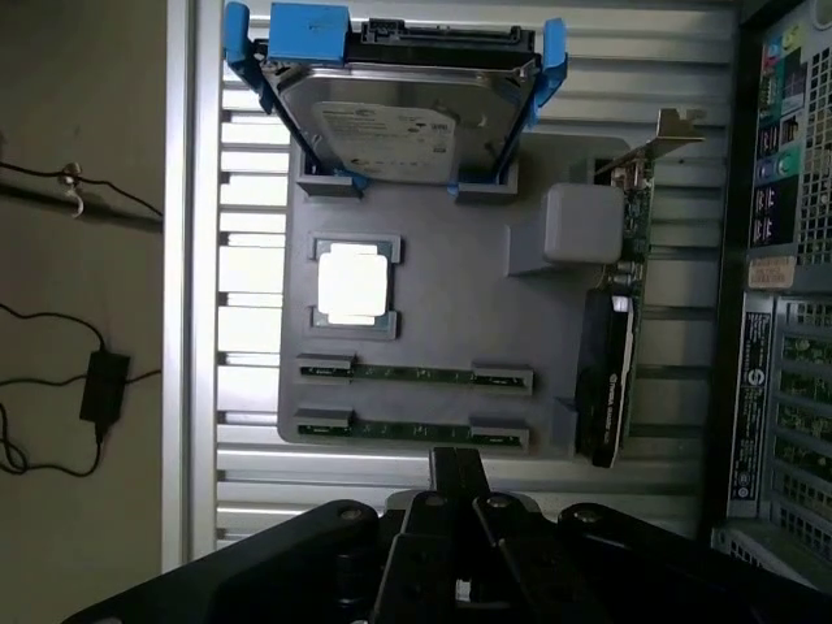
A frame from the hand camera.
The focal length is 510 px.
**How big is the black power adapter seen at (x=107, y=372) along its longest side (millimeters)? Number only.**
198

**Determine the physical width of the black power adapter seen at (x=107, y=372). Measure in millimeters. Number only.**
93

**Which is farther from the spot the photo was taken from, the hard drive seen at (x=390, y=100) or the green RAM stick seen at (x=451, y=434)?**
green RAM stick

